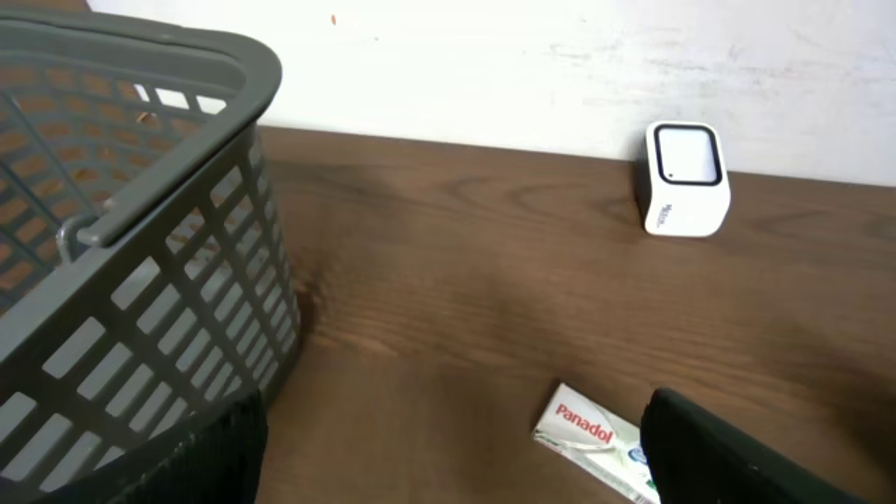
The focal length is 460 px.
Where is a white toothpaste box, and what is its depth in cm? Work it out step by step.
Location: (580, 429)
Edges: (591, 473), (624, 420)
Size in pixels = √((624 − 591)² + (473 − 420)²) = 62 px
Actual size ≈ 5.1 cm
Distance = focal length × actual size / size in pixels = 460 × 5.1 / 62 = 37.8 cm
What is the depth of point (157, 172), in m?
0.198
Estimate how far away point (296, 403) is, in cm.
41.0
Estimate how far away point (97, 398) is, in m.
0.209
